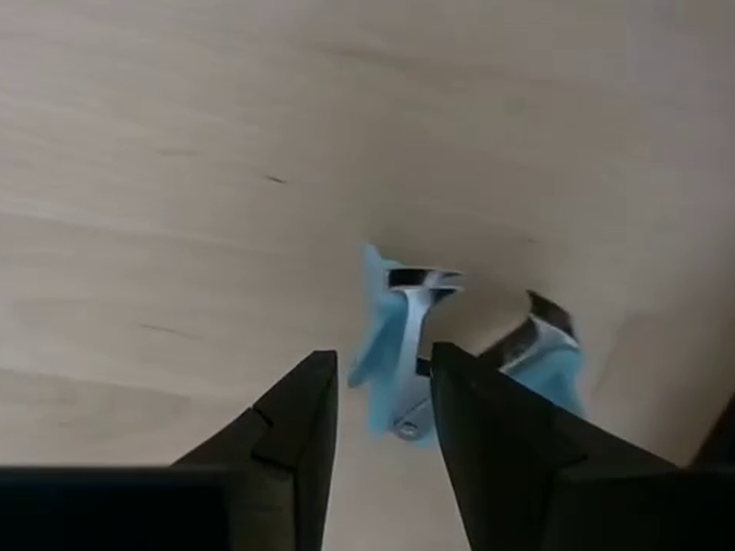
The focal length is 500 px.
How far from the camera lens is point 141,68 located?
10.2 centimetres

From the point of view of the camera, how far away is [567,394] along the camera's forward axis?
11.1 centimetres

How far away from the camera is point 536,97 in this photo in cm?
10.7

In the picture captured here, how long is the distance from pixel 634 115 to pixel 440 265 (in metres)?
0.052

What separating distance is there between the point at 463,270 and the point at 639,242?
0.041m

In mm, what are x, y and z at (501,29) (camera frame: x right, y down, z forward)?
(27, -49, 101)

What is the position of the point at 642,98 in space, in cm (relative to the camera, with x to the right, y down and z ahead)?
(5.7, -3.7, 10.7)

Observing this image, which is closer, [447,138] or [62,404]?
[447,138]

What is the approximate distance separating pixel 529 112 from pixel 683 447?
0.357ft

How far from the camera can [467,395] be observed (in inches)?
3.27

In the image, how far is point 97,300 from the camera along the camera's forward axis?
0.125m

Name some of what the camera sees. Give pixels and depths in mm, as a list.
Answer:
- light-blue staple remover (397, 345): 108 mm

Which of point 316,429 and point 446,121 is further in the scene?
point 446,121

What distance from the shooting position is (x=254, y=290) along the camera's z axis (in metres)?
0.124

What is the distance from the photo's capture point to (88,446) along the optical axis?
0.479 ft

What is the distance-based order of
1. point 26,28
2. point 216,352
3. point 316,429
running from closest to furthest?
point 316,429 → point 26,28 → point 216,352

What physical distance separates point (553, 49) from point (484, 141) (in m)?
0.022

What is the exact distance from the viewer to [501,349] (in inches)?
4.38
